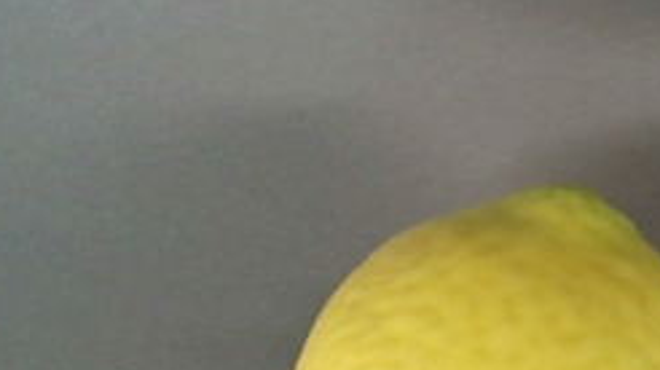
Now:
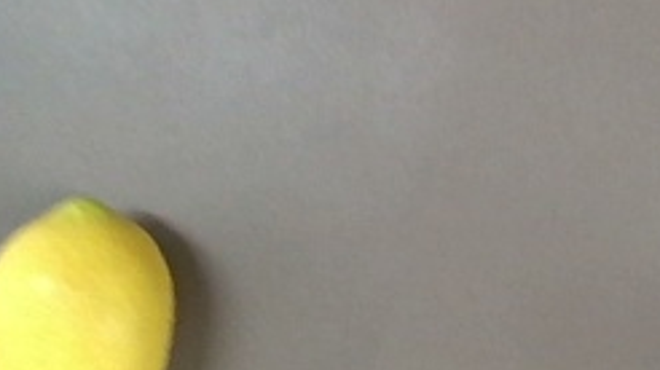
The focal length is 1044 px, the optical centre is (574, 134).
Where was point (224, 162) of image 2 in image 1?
[400, 147]
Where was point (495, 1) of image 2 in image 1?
out of view
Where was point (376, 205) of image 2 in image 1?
out of view
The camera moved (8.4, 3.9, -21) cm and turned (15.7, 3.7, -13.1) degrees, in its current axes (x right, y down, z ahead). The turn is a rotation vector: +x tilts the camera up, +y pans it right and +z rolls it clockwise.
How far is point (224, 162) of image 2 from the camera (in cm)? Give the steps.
Same point in image 1: (400, 147)
Lens distortion: small
With the camera's turn undone = (400, 147) rotated by (-15.7, -3.7, 13.1) degrees = (290, 390)
Shift in y = 390 − 162 = 228 px
Pixels from centre = 390 − 134 = 256 px
Depth = (focal length × move down − pixels from centre × move ahead) ÷ shift = (1044 × 3.9 − 256 × (-21)) ÷ 228 = (4071.6 − (-5376)) ÷ 228 = 9447.6 ÷ 228 = 41.4 cm
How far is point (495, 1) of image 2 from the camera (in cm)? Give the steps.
Same point in image 1: out of view, so can't triangulate
Estimated depth ≈ 42.0 cm
